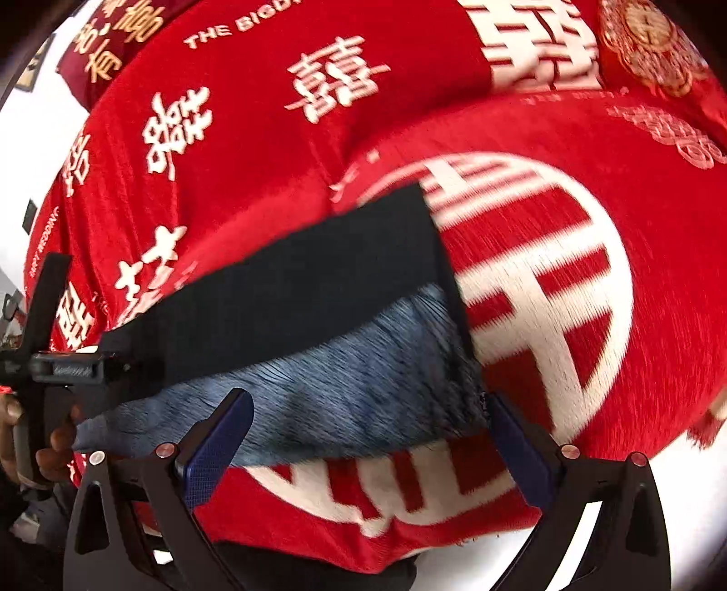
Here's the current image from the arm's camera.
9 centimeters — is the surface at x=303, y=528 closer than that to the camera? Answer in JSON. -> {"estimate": false}
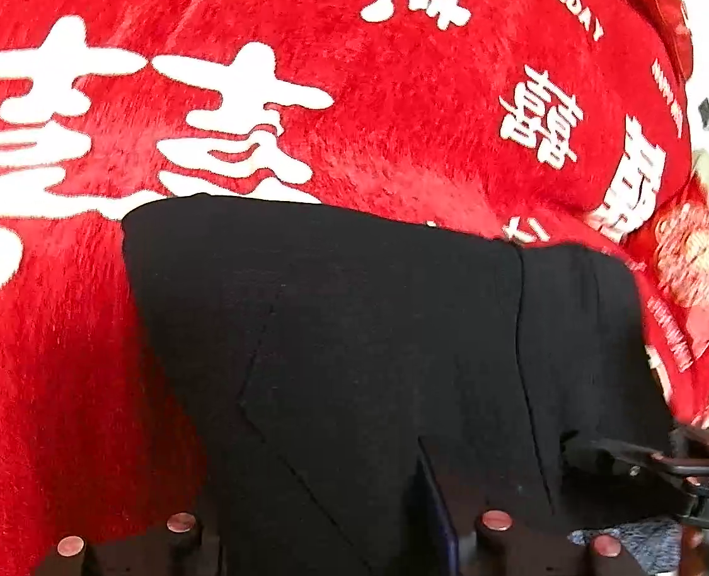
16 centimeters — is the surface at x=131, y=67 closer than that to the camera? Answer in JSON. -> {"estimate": false}
